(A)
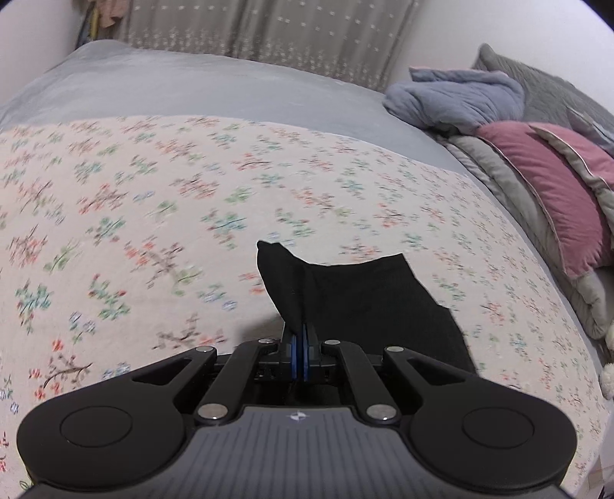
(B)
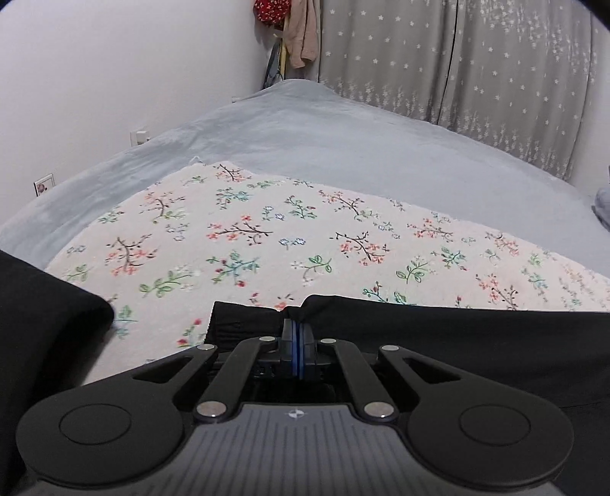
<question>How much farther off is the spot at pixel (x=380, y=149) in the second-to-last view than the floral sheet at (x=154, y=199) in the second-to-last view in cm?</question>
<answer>30.4 cm</answer>
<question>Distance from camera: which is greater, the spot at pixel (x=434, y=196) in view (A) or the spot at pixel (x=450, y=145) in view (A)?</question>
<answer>the spot at pixel (x=450, y=145) in view (A)</answer>
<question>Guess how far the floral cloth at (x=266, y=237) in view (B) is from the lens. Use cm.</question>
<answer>26.8 cm</answer>
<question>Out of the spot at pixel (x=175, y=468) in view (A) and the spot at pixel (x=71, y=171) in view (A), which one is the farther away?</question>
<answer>the spot at pixel (x=71, y=171) in view (A)</answer>
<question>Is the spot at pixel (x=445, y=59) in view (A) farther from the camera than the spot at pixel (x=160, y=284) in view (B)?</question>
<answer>yes</answer>
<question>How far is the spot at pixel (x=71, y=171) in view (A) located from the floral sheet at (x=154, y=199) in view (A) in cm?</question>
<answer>13.9 cm</answer>
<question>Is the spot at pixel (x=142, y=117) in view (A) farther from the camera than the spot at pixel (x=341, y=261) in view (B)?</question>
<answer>yes</answer>
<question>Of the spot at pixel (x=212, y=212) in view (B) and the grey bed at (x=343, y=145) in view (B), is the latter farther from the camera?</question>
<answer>yes</answer>
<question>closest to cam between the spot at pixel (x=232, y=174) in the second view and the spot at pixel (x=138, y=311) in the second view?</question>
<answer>the spot at pixel (x=138, y=311) in the second view</answer>
